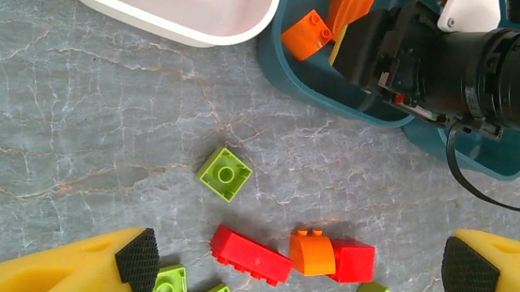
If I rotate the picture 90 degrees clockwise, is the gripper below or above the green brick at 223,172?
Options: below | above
below

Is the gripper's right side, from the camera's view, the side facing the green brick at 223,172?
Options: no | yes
no

